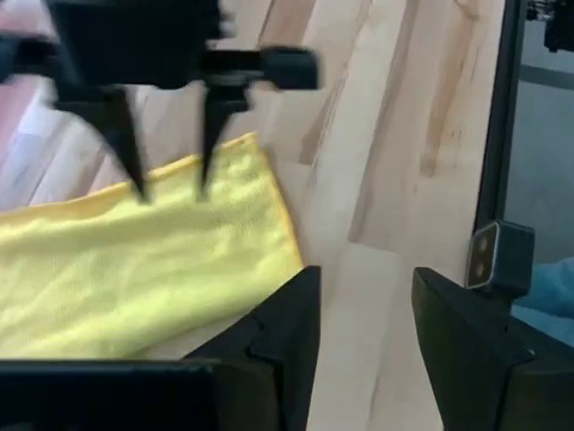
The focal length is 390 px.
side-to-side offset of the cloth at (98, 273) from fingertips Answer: It's 19.9 cm to the left.
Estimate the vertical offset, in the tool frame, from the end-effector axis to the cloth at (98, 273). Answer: You'd move 8.8 cm down.
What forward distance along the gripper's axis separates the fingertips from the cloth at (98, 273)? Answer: 17.0 cm along the approach axis.
